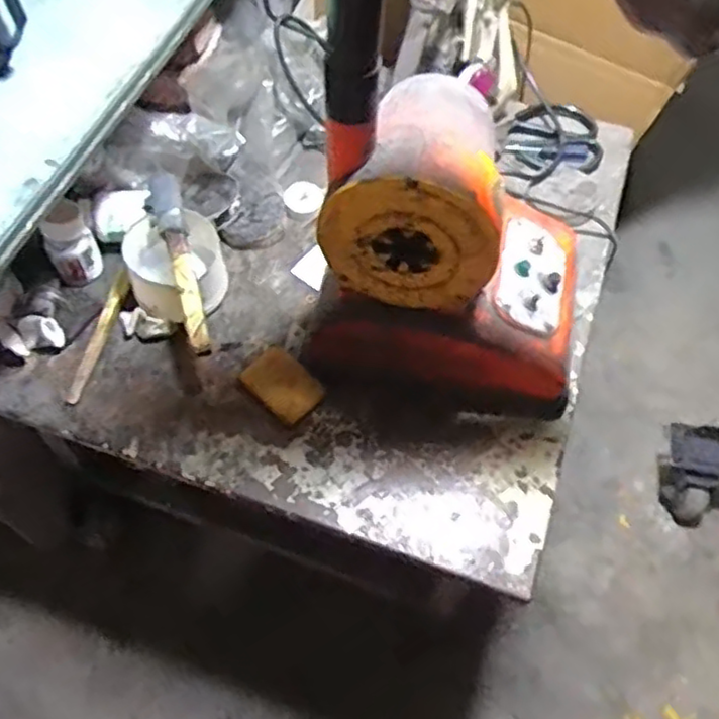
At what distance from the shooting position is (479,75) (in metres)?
0.776

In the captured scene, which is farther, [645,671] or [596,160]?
[645,671]

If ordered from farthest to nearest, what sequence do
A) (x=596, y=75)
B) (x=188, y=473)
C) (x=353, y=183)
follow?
(x=596, y=75) > (x=188, y=473) > (x=353, y=183)

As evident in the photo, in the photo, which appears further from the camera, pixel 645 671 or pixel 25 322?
pixel 645 671

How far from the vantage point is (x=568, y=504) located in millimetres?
991

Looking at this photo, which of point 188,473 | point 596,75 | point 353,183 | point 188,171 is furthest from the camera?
point 596,75

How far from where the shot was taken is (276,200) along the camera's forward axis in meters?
0.730

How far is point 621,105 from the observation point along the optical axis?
2.900ft

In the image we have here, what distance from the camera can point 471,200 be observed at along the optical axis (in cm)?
44.9

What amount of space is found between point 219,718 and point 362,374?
0.506 metres

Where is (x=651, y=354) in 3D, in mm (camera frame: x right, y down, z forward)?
(477, -7, 1125)

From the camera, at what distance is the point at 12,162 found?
57.3cm

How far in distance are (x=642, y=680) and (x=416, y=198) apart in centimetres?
72.1

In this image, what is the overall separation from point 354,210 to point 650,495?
724 millimetres

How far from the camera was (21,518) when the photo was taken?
2.727 ft

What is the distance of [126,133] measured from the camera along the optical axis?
65.1 cm

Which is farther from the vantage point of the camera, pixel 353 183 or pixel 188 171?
pixel 188 171

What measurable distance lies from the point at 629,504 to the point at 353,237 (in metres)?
0.686

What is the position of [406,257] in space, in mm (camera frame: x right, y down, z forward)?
(35, -76, 511)

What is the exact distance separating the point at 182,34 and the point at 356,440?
1.251 ft

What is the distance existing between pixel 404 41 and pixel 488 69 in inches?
4.02

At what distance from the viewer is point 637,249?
1202 millimetres

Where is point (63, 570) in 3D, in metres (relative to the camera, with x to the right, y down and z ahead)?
(-0.384, 0.272, 0.892)
